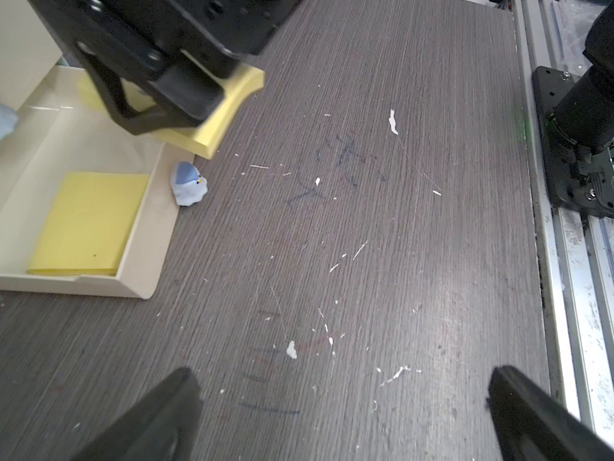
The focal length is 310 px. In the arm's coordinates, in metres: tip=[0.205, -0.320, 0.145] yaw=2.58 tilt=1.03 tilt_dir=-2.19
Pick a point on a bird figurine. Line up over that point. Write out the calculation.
Bird figurine: pixel (187, 182)
Where the gripper would land: (319, 404)
Offset right in the image ≈ -0.107 m
Offset up in the image ≈ 0.137 m
Image right, in the arm's axes = (cos(yaw), sin(yaw)) = (cos(2.58), sin(2.58)) = (-0.846, 0.533)
Image up, in the arm's axes = (-sin(yaw), cos(yaw)) = (-0.533, -0.846)
Move = offset right × image right + offset up × image up = -0.107 × (-0.846, 0.533) + 0.137 × (-0.533, -0.846) = (0.018, -0.173) m
New position = tip + move = (0.205, -0.320) + (0.018, -0.173) = (0.223, -0.493) m
Length of the move = √(0.018² + (-0.173)²) = 0.174 m
Already lined up (within 0.02 m)? 0.174 ≥ 0.02, so no
